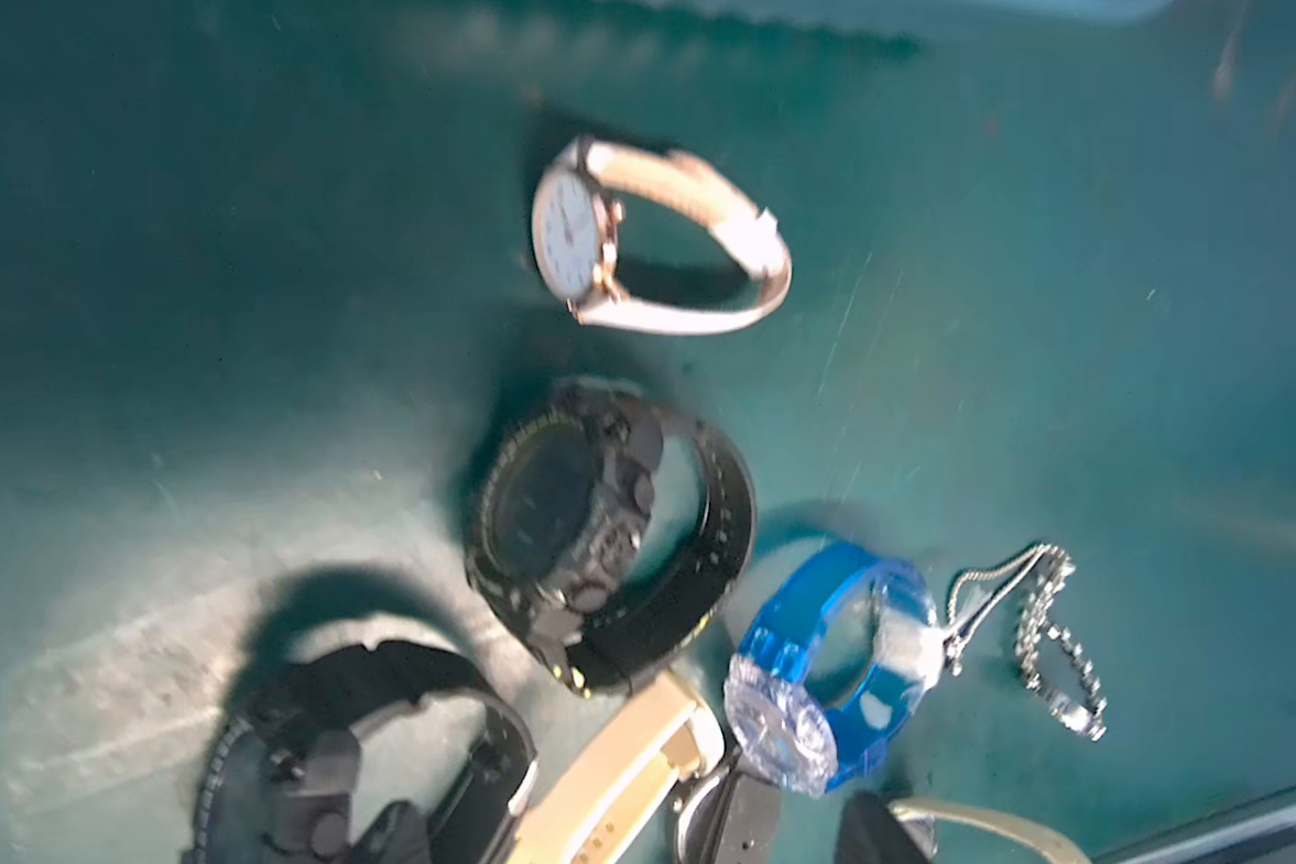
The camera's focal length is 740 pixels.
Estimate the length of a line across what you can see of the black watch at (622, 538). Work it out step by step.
Real span ~ 7.5 cm
Edges: (513, 429), (706, 622)
Span in the image = sqrt((706 - 513)**2 + (622 - 429)**2) = 273 px
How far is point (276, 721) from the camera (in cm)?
15.4
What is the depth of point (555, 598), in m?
0.159
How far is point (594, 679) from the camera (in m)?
0.183
